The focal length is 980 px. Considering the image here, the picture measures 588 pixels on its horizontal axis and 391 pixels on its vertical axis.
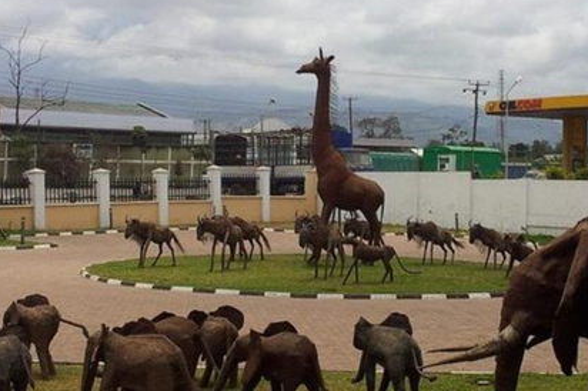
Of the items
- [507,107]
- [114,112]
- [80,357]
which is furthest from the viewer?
[114,112]

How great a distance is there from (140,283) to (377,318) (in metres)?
6.44

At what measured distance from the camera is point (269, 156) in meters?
55.6

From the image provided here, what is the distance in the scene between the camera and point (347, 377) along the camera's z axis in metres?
10.7

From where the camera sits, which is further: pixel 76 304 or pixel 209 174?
pixel 209 174

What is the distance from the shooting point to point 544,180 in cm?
3486

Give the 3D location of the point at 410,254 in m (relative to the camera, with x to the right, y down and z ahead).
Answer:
(3.25, 1.65, 27.18)

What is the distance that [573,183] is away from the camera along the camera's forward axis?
33096mm

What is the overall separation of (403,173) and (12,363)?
3229 centimetres

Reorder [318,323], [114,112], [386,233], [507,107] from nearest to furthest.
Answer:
[318,323], [386,233], [507,107], [114,112]

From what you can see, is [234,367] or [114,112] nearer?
[234,367]

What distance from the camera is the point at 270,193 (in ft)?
145

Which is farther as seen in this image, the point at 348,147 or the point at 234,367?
the point at 348,147

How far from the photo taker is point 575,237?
18.6 ft

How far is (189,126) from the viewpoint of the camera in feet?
247

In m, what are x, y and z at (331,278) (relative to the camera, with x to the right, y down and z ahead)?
(0.78, 1.72, 20.09)

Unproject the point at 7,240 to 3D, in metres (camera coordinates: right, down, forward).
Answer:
(-8.90, 1.42, 31.21)

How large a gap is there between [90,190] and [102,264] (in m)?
15.1

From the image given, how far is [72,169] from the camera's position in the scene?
171 ft

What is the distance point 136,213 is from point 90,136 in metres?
32.3

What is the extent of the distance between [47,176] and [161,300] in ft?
101

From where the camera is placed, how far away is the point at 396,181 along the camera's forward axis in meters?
40.7

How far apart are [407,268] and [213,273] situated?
4396 mm
